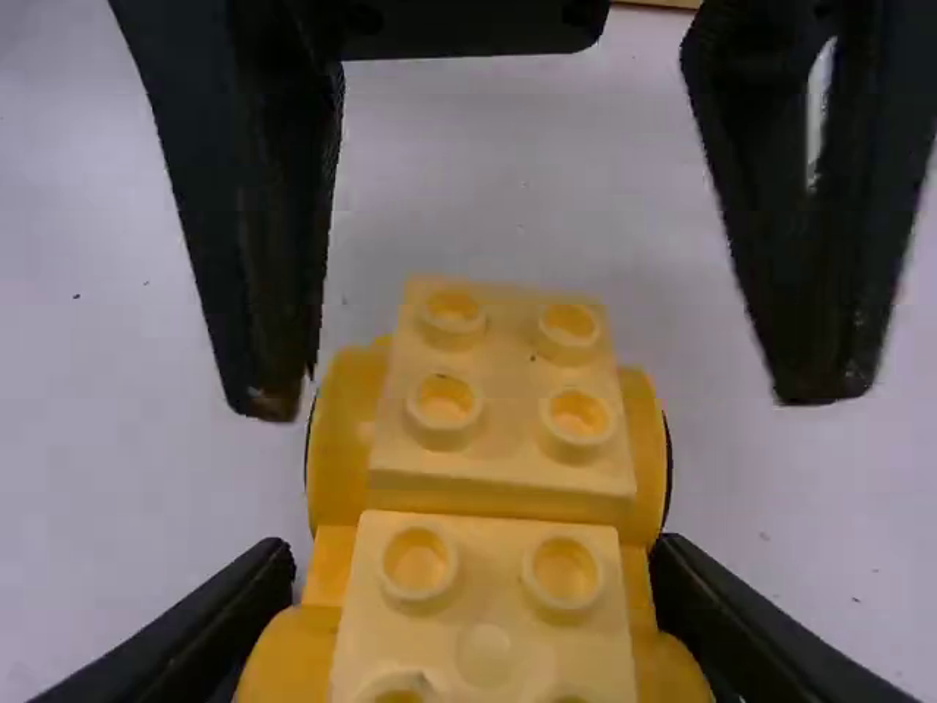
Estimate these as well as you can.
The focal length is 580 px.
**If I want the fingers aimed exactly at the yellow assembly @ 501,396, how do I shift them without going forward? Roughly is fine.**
right by 0 cm / up by 4 cm

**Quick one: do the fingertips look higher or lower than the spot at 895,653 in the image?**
higher

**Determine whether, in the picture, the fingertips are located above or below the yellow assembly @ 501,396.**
below

